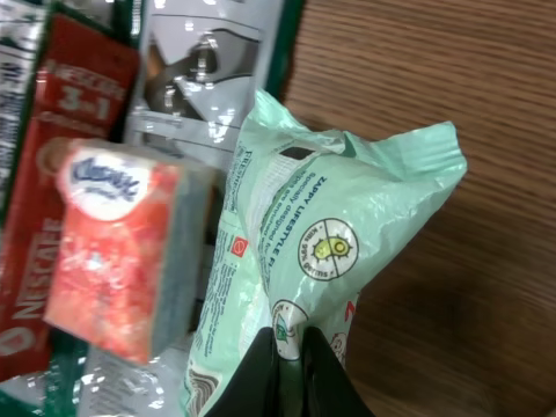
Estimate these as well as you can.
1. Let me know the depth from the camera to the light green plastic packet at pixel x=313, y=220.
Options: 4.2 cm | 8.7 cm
8.7 cm
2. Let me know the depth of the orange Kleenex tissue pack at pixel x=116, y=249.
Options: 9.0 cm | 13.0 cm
13.0 cm
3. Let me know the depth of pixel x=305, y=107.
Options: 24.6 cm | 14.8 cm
14.8 cm
